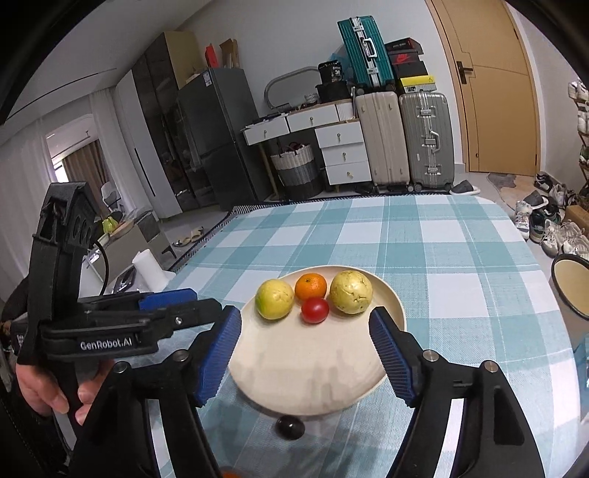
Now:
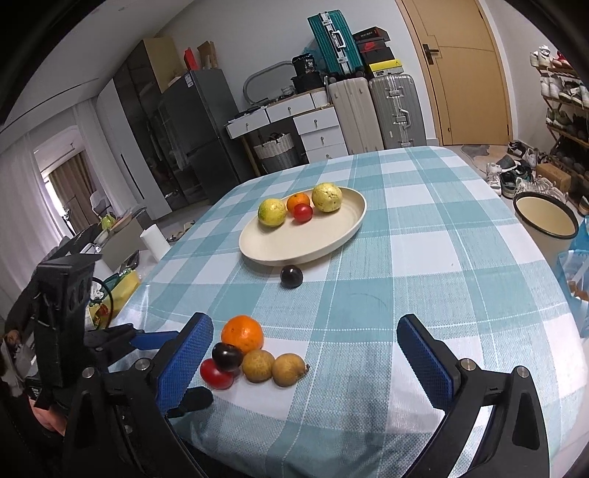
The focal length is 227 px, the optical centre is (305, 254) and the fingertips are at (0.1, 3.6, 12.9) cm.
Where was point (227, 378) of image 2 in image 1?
out of view
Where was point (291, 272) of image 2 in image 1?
[291, 426]
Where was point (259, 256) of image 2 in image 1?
[253, 383]
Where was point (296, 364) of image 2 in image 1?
out of view
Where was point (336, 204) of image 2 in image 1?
[363, 308]
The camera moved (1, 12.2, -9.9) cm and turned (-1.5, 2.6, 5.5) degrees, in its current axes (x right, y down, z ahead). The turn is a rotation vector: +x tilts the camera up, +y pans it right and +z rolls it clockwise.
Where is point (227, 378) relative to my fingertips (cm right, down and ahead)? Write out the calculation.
Match in image 1: out of view, so can't triangulate
Estimated depth ≈ 16.5 cm
Right of the camera ≈ -6.7 cm
Down from the camera ≈ 10.6 cm
From the fingertips = (right, down, depth) - fingertips = (-6.7, 10.6, 16.5) - (0.1, 3.6, 12.9) = (-6.8, 7.0, 3.6) cm
Would closing now pinch that exact spot? no
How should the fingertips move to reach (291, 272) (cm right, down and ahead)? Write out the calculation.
Match in image 1: (291, 426)
Lens distortion: too large to triangulate
Estimated depth ≈ 24.4 cm
Right of the camera = (x - centre x) * depth / focal length = (291 - 305) * 24.4 / 227 = -1.5 cm
Down from the camera = (y - centre y) * depth / focal length = (272 - 254) * 24.4 / 227 = 1.9 cm
From the fingertips = (right, down, depth) - fingertips = (-1.5, 1.9, 24.4) - (0.1, 3.6, 12.9) = (-1.6, -1.7, 11.5) cm
Would closing now pinch that exact spot? no
